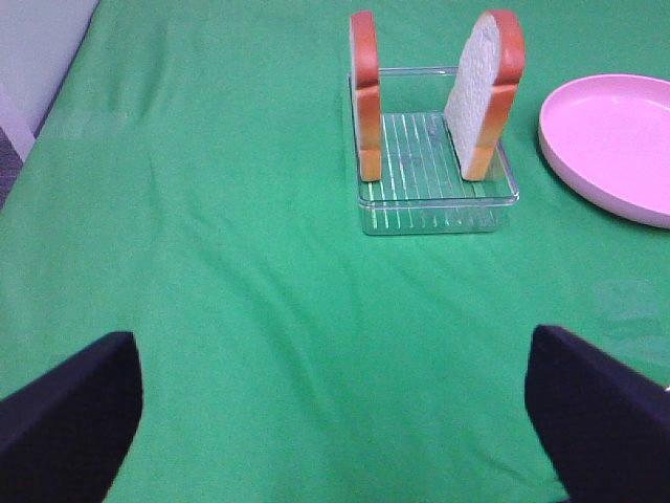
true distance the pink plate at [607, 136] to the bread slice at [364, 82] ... 282mm
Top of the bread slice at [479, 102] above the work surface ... 144mm
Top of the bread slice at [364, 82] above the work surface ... 131mm
